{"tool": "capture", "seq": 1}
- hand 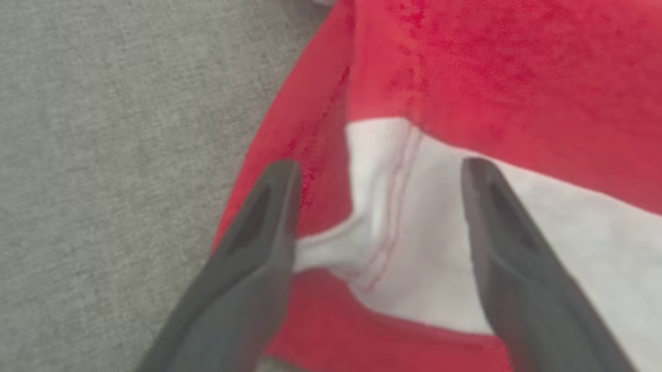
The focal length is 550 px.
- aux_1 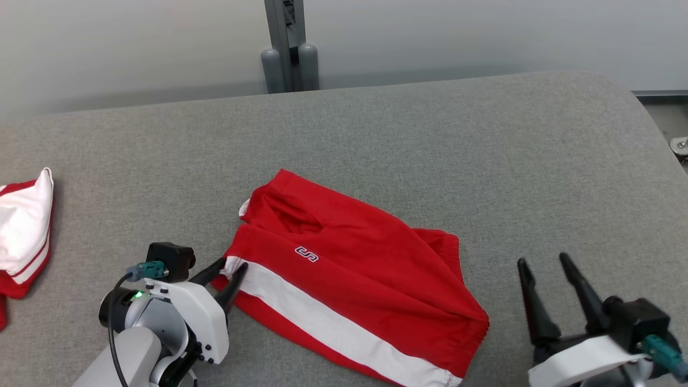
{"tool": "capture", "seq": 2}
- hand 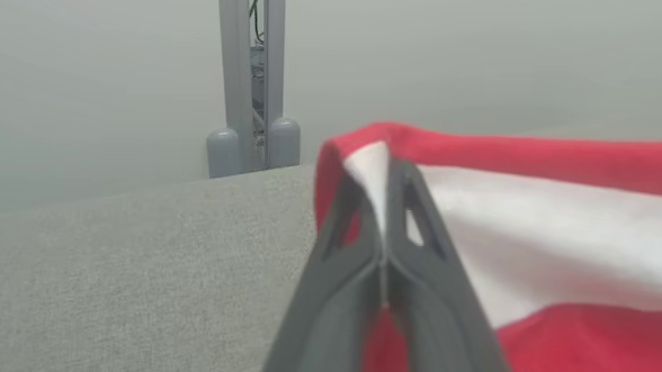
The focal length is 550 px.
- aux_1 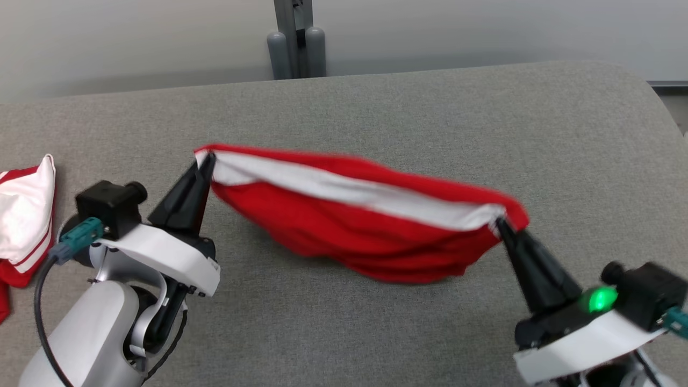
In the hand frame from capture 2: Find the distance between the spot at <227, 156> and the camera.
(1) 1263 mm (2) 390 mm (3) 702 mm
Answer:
3
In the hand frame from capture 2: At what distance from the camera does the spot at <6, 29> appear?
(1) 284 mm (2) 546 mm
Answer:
2
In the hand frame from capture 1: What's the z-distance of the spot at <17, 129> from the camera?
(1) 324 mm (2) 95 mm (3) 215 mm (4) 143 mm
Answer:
4
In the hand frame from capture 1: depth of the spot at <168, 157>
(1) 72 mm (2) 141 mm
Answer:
2
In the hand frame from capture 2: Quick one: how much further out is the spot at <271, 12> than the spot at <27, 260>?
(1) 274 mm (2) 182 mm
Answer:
1
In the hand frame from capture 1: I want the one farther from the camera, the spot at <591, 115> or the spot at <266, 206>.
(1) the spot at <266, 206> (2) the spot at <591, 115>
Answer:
2
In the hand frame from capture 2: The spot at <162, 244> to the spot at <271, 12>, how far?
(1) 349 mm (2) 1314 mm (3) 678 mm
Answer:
1
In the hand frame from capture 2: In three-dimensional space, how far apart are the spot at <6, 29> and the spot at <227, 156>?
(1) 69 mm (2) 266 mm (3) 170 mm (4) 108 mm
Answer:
2
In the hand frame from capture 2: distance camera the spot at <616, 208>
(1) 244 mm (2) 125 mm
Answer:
2
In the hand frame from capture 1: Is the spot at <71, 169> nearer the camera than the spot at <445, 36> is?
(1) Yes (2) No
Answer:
2
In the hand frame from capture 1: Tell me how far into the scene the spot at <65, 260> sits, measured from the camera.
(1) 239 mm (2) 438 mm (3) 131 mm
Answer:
3
